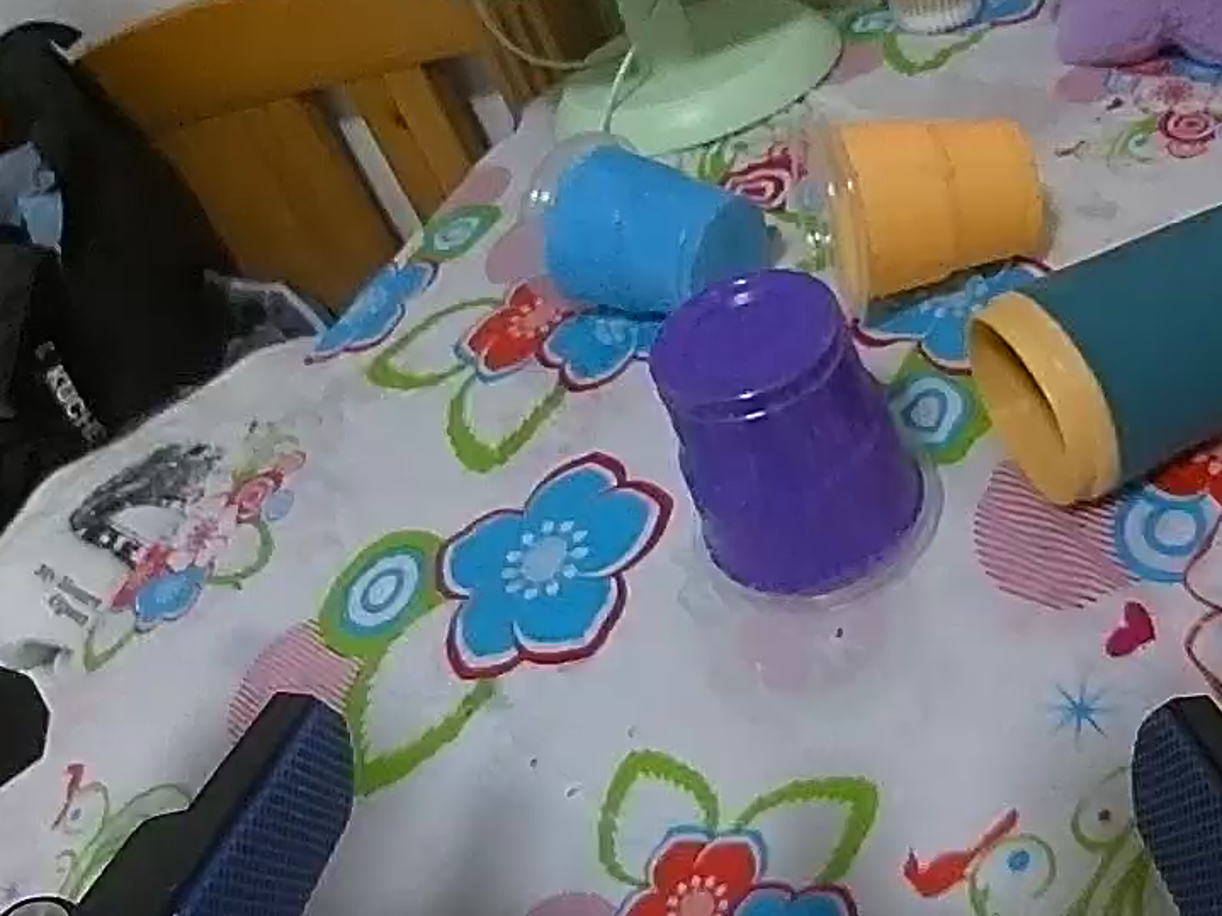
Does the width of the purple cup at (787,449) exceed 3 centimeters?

yes

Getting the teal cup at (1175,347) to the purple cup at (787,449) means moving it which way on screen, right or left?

left

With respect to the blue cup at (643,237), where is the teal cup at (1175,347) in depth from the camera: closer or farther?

closer

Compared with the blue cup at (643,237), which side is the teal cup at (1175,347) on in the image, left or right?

right

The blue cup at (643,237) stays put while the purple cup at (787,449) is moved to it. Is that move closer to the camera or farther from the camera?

farther

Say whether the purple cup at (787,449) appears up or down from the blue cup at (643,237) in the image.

down

